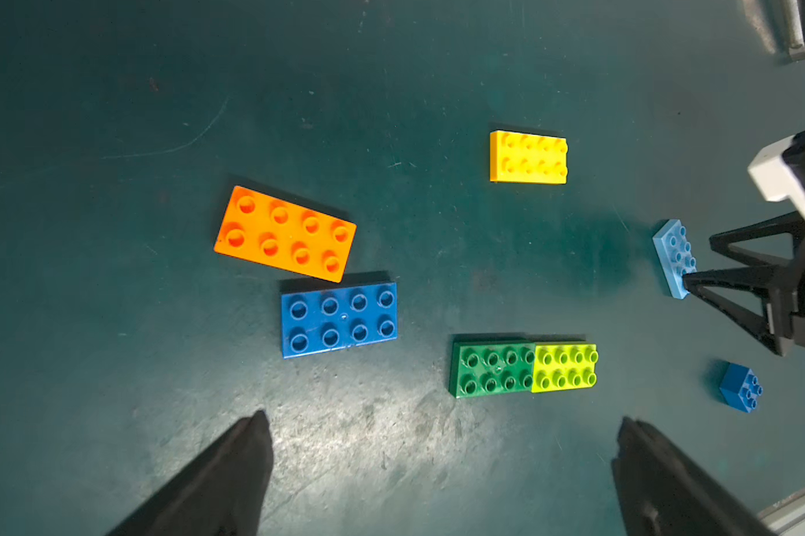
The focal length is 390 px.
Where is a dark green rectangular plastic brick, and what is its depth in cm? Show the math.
Pixel: (491, 368)
Endpoints: (491, 343), (492, 394)
Size in the image = sqrt((492 - 491)**2 + (394 - 343)**2) = 51 px
True size ~ 3.3 cm
Distance = focal length * true size / size in the image = 390 * 3.3 / 51 = 25.2 cm
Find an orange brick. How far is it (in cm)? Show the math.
Pixel: (274, 233)
Endpoints: (276, 267), (296, 204)
Size in the image = sqrt((296 - 276)**2 + (267 - 204)**2) = 66 px
True size ~ 3.3 cm
Distance = focal length * true size / size in the image = 390 * 3.3 / 66 = 19.5 cm
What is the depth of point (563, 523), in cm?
30.6
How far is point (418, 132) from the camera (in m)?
0.24
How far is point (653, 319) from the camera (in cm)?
35.6
